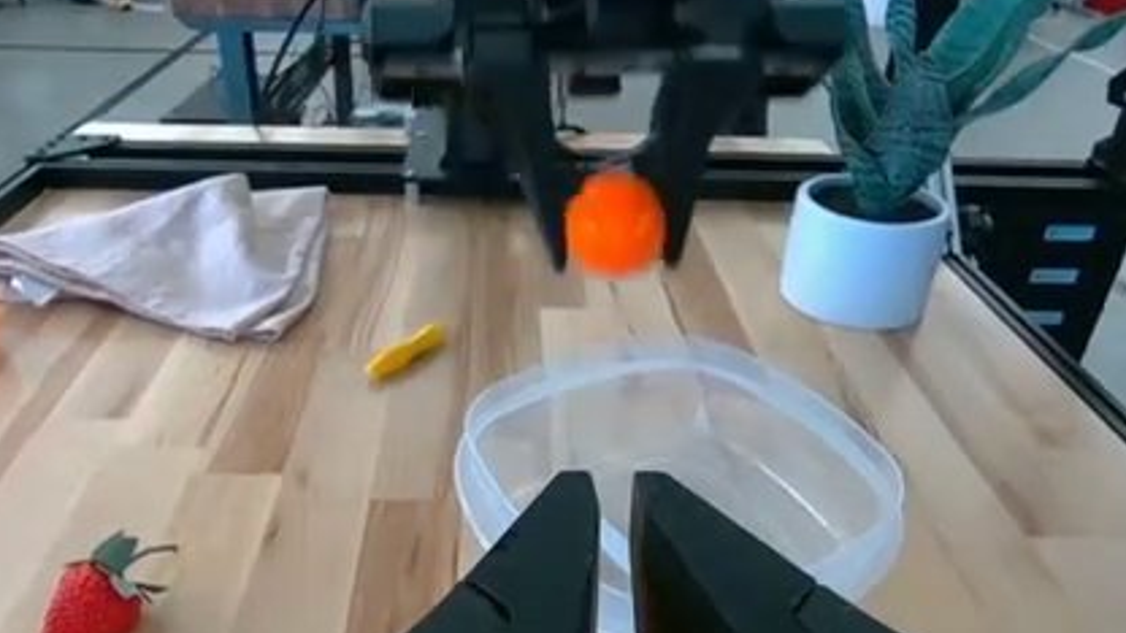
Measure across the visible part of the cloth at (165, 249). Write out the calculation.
True size ≈ 19.4 cm
Endpoints: (27, 230), (317, 270)
Size in pixels = √((317 - 27)² + (270 - 230)²) = 293 px
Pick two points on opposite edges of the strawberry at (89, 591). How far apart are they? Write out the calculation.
True size ≈ 3.1 cm
Endpoints: (59, 582), (141, 609)
Size in pixels = √((141 - 59)² + (609 - 582)²) = 86 px
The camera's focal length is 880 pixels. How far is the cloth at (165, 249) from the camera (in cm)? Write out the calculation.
Distance = focal length × true size / size in pixels = 880 × 19.4 / 293 = 58.3 cm
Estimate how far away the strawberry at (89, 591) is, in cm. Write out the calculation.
Distance = focal length × true size / size in pixels = 880 × 3.1 / 86 = 31.7 cm
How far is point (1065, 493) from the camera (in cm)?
42.6
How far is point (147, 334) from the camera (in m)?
0.53
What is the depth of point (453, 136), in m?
0.75
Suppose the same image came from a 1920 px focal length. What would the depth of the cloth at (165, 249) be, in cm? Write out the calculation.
Distance = focal length × true size / size in pixels = 1920 × 19.4 / 293 = 127.1 cm
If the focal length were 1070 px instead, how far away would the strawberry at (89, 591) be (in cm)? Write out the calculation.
Distance = focal length × true size / size in pixels = 1070 × 3.1 / 86 = 38.6 cm
